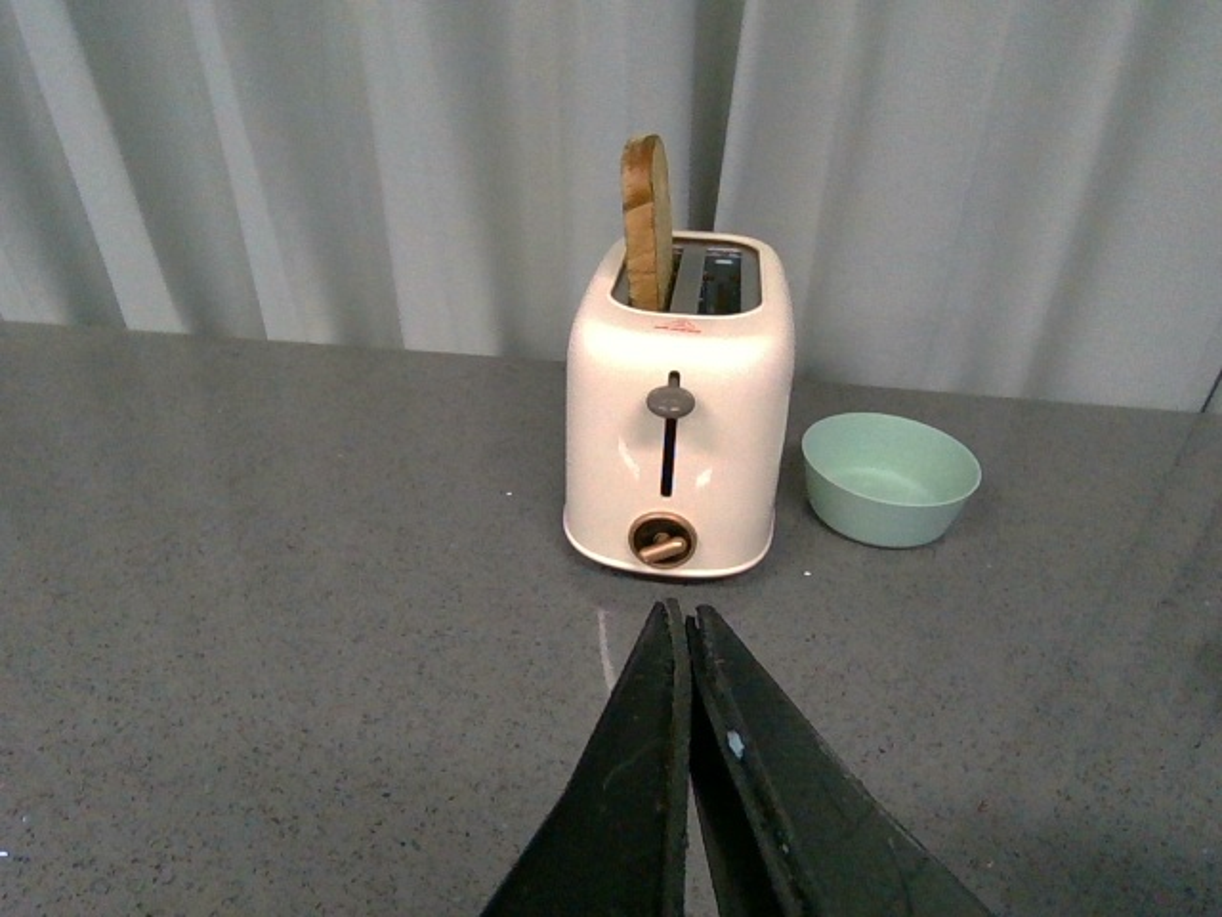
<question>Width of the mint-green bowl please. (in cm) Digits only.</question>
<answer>11.4</answer>
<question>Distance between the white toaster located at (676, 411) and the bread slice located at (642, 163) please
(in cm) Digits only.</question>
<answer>15.9</answer>
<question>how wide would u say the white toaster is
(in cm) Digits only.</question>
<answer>12.1</answer>
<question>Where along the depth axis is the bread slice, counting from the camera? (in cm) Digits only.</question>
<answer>43.1</answer>
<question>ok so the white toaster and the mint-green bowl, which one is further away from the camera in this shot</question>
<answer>mint-green bowl</answer>
